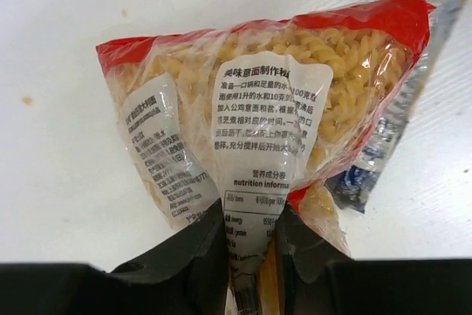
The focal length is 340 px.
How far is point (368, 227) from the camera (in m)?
0.30
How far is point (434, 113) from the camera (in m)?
0.28
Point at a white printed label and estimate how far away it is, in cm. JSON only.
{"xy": [269, 99], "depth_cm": 11.5}
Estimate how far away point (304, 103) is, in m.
0.12
